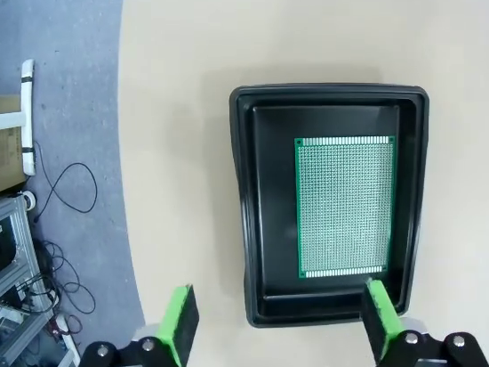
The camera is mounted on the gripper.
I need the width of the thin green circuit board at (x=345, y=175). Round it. Approx. 8 cm
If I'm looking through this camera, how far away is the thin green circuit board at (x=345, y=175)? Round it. Approx. 25 cm
